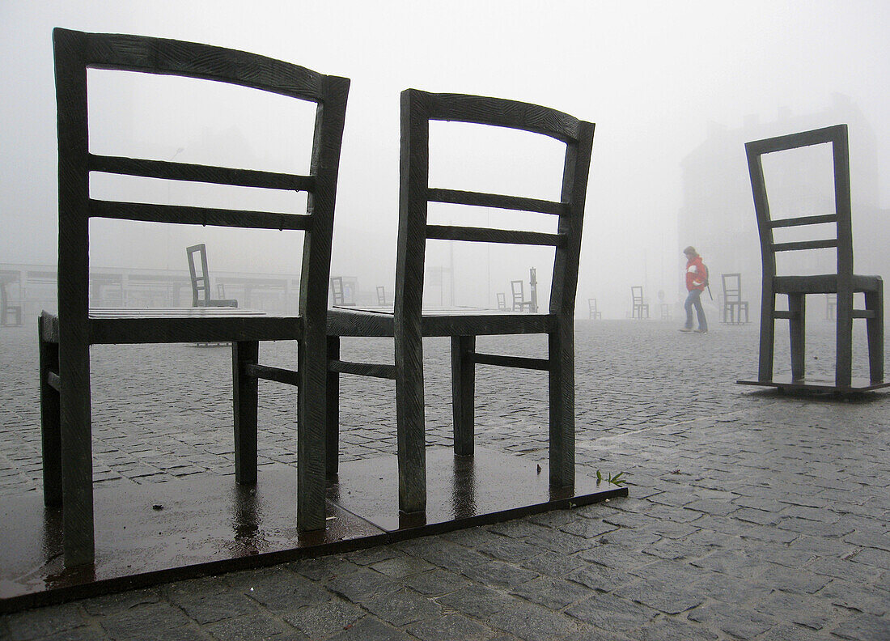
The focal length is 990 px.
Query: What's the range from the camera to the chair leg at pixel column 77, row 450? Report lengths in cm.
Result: 239.1 cm.
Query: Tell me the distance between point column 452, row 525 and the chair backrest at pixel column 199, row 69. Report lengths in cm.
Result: 141.6 cm.
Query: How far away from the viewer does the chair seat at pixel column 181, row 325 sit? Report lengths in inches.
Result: 98.8 in.
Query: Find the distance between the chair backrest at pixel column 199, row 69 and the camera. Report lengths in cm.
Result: 247.6 cm.
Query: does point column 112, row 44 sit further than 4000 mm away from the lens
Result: No.
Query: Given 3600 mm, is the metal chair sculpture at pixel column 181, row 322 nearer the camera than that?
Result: Yes.
